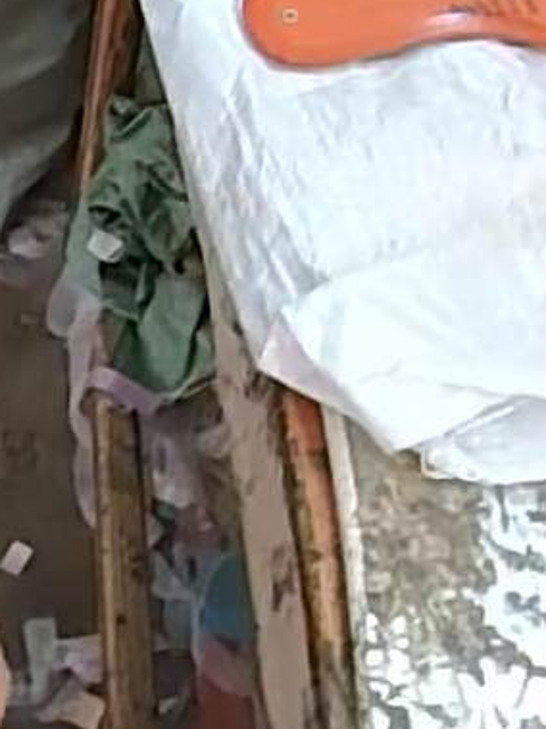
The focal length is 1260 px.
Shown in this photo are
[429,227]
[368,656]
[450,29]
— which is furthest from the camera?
[450,29]

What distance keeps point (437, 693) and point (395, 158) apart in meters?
0.19

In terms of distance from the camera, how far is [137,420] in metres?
1.05

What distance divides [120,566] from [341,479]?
0.61m

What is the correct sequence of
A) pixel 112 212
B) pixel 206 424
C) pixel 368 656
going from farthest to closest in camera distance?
pixel 206 424 → pixel 112 212 → pixel 368 656

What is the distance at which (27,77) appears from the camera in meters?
1.18

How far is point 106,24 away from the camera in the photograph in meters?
1.03

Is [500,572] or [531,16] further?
[531,16]

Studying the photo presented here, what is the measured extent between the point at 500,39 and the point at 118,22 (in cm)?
58.2

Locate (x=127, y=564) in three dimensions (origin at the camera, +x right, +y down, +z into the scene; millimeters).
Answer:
(-112, 152, 990)

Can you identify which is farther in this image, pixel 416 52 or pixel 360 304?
pixel 416 52

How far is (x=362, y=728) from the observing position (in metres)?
0.38

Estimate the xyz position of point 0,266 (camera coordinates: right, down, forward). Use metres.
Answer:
(-0.282, -0.102, 1.298)

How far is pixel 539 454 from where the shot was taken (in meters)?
0.43

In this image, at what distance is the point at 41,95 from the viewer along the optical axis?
123.6cm

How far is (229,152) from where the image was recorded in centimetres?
47.1

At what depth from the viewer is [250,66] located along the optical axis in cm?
48.5

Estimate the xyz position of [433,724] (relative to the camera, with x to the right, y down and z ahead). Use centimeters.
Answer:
(4.6, 10.3, 38.2)

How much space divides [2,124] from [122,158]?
307 millimetres

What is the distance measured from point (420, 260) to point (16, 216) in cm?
94.5

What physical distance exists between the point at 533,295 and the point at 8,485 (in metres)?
0.81

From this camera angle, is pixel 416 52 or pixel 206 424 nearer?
pixel 416 52

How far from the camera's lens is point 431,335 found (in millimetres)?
418
